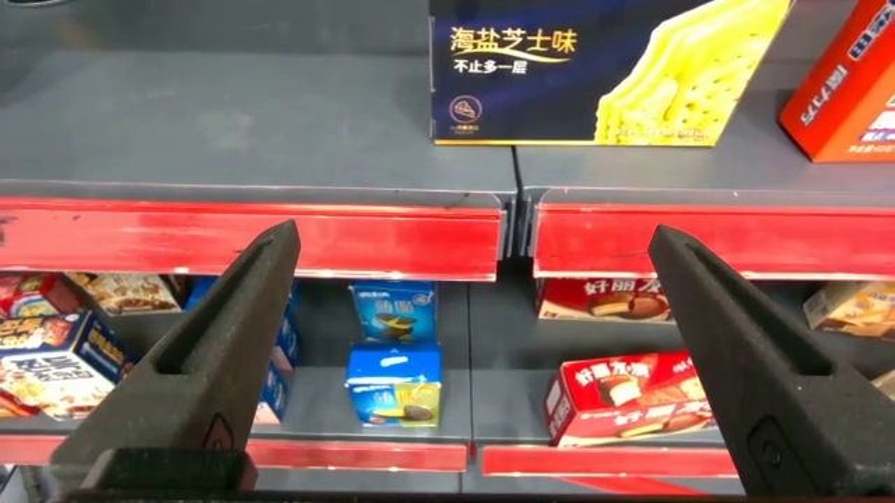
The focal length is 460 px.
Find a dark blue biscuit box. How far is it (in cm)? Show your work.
Pixel: (396, 302)
Edges: (358, 311), (435, 311)
Apparent size = 435 − 358 = 77 px
True size ≈ 9.3 cm
Distance = focal length × true size ÷ apparent size = 460 × 9.3 ÷ 77 = 55.6 cm
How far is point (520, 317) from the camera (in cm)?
62.9
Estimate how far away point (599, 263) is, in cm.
23.9
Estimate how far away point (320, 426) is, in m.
0.532
